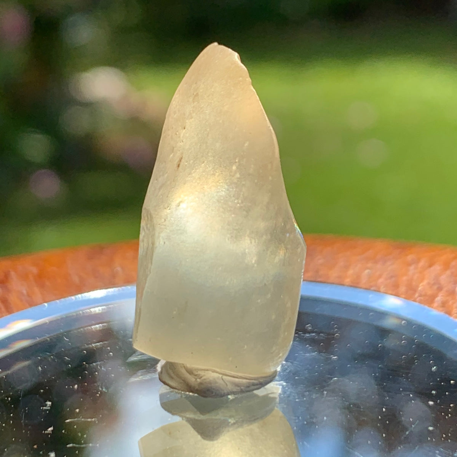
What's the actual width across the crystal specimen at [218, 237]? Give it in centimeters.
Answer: around 1.2 cm
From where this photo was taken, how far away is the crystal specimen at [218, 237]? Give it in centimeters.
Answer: around 7.2 cm
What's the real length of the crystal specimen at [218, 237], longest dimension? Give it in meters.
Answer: around 0.027 m
